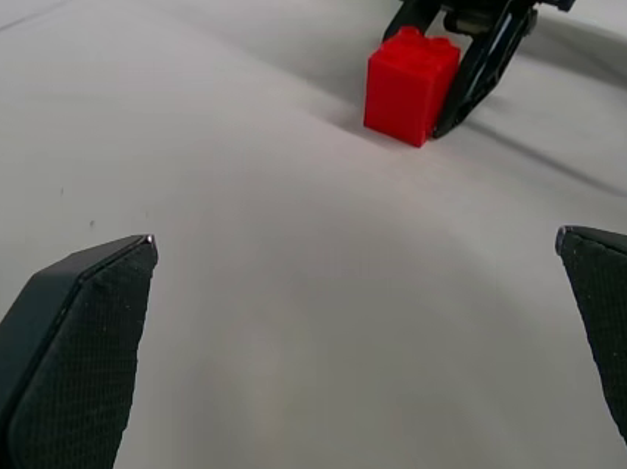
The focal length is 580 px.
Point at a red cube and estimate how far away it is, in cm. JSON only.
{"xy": [411, 72], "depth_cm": 24.4}
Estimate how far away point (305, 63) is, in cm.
31.4
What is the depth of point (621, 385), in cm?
8.3
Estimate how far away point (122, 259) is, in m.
0.09
